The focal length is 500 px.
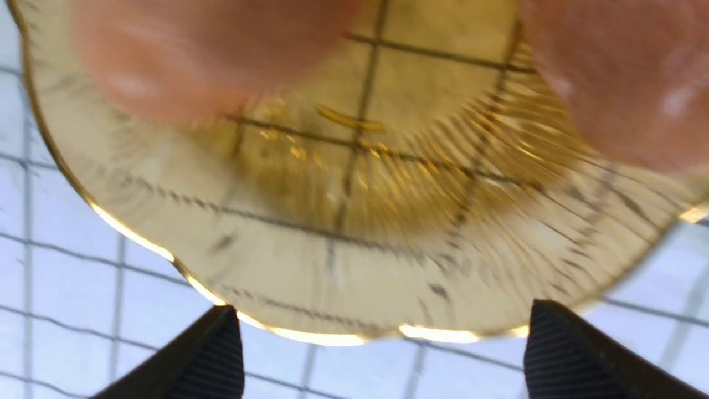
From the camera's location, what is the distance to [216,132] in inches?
8.03

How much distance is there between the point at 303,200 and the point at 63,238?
117 millimetres

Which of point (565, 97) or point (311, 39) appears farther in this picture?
point (311, 39)

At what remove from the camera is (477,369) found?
0.221 metres

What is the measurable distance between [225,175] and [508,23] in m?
0.123

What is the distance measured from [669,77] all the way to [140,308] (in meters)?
0.227

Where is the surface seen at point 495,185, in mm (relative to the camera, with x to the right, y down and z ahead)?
(50, -9, 193)

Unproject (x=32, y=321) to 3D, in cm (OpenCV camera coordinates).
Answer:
(-16.5, 5.6, 25.0)

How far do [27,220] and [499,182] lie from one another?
212 mm

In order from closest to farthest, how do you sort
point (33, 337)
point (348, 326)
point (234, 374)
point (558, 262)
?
point (234, 374) → point (558, 262) → point (348, 326) → point (33, 337)

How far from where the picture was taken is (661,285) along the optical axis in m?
0.197

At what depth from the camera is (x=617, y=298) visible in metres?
0.201

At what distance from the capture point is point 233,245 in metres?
0.218

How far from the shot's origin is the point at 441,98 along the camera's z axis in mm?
187

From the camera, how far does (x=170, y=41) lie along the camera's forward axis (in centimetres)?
15.0

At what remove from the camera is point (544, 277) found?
202 millimetres

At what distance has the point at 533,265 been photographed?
201 millimetres

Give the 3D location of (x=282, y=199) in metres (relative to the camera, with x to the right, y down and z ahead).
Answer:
(-0.034, -0.004, 0.209)

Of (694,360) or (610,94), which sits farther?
(694,360)

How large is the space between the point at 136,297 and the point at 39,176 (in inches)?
2.71

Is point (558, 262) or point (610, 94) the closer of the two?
point (610, 94)

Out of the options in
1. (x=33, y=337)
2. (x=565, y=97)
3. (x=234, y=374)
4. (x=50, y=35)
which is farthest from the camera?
(x=33, y=337)

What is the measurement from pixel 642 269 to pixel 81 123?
0.717 ft
